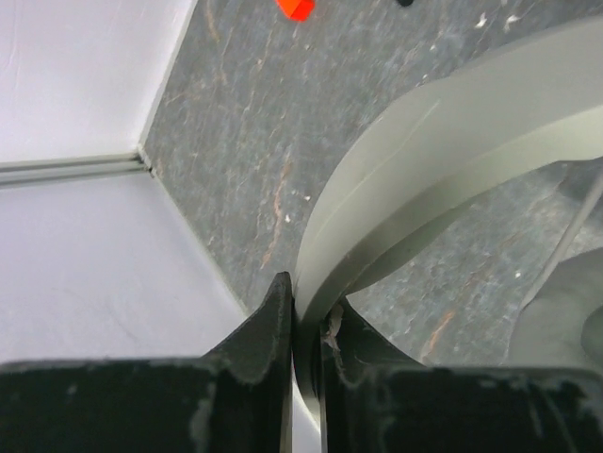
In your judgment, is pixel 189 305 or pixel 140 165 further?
pixel 140 165

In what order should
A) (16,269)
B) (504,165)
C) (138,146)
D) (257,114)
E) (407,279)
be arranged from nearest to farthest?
1. (504,165)
2. (407,279)
3. (257,114)
4. (16,269)
5. (138,146)

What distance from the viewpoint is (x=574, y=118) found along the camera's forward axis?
66 millimetres

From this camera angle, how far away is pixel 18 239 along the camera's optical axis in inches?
24.31

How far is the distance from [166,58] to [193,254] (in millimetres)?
334

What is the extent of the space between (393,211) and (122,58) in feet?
2.176

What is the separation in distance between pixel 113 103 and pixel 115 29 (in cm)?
13.4

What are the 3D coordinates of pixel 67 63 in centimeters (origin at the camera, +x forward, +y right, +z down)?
(57.8, -32.9, -22.9)

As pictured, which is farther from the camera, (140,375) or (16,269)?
(16,269)

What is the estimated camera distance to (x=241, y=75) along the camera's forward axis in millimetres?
552

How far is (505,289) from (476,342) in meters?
0.068

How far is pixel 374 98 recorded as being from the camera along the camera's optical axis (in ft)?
1.412

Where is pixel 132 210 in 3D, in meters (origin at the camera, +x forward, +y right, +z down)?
(0.756, -0.310, -0.029)

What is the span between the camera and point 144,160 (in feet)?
2.593

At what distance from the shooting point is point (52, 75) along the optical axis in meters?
0.580

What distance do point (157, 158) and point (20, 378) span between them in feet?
2.439

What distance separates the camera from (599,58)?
0.070m

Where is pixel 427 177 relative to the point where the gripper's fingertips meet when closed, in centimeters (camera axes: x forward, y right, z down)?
(-7.2, 2.2, -2.8)

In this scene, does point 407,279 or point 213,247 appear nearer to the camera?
point 407,279

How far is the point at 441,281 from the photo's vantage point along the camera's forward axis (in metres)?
0.423

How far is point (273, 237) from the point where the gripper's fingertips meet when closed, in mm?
429

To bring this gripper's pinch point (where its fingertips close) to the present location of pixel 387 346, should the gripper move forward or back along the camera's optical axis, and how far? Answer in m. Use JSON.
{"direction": "back", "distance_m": 0.067}

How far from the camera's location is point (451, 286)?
417mm

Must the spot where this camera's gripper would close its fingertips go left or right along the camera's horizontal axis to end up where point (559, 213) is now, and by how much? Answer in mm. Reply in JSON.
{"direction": "right", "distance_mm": 217}

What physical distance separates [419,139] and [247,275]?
1.859ft

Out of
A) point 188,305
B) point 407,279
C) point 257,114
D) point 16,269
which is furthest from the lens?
point 188,305

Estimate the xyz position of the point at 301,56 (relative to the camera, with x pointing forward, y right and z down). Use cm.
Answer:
(48.0, 0.1, -20.1)
